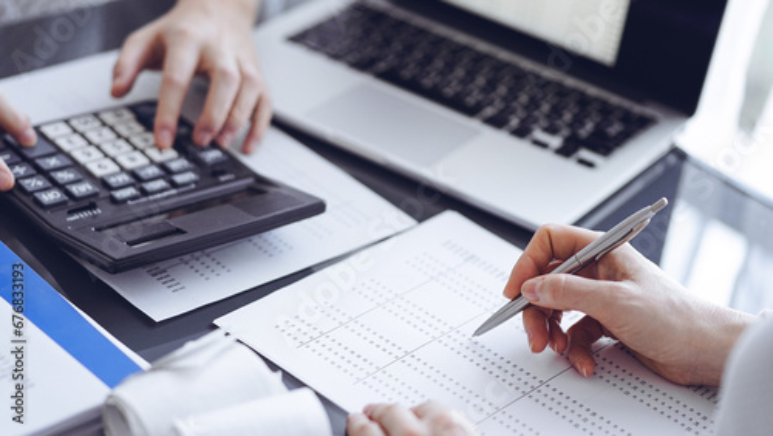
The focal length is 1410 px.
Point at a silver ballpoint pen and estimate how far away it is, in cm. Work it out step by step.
Position in the image: (582, 258)
Edge pixels: (473, 336), (667, 200)
Apparent size = √((667 − 473)² + (336 − 200)²) = 237 px
True size ≈ 13.3 cm
Depth = focal length × true size / apparent size = 1410 × 13.3 / 237 = 79.1 cm
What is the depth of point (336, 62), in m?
1.088
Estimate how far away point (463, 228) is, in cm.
91.5
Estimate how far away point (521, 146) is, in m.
0.987
